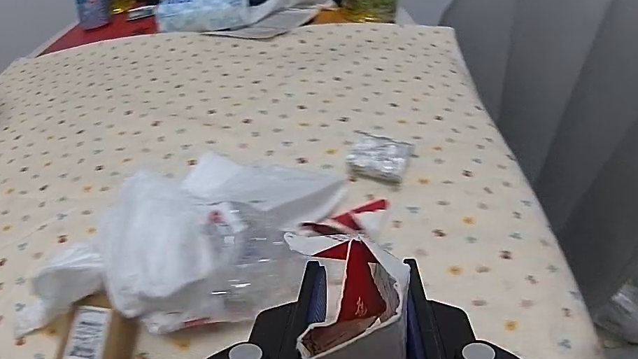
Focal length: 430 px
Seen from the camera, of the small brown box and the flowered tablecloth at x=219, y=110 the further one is the flowered tablecloth.
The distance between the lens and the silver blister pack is 315 mm.
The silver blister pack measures 45 mm across.
